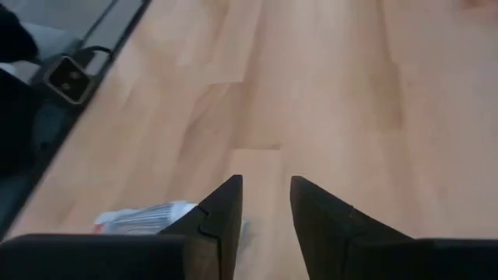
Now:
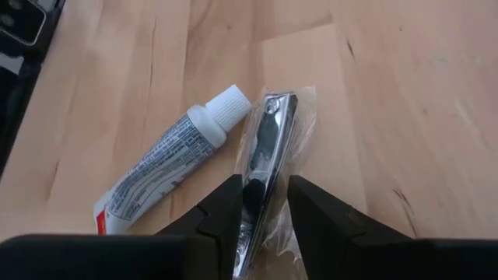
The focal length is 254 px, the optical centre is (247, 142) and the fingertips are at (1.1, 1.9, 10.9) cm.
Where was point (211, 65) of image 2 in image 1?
[196, 160]
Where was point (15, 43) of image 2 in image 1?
[65, 102]
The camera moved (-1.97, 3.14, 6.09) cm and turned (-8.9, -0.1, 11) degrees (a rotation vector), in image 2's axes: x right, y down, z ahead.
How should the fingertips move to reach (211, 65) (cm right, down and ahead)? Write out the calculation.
In image 1: (196, 160)
Lens distortion: small
Corrected for the turn = (196, 160) rotated by (8.9, 0.1, -11) degrees = (197, 130)
Shift in y = 130 - 65 = 65 px
Pixels from centre = 130 - 142 = -12 px
Depth = (focal length * move down - pixels from centre * move ahead) / shift = (254 * 3.14 - (-12) * 6.09) / 65 = (797.56 - (-73.08)) / 65 = 870.64 / 65 = 13.4 cm
Right of the camera = (x - centre x) * depth / focal length = (211 - 247) * 13.4 / 254 = -1.9 cm
Down from the camera = (y - centre y) * depth / focal length = (65 - 142) * 13.4 / 254 = -4.1 cm
Offset = (right, down, depth) - fingertips = (-1.9, -4.1, 13.4) - (1.1, 1.9, 10.9) = (-3.0, -6.0, 2.5) cm
Would the fingertips close on that exact spot? no
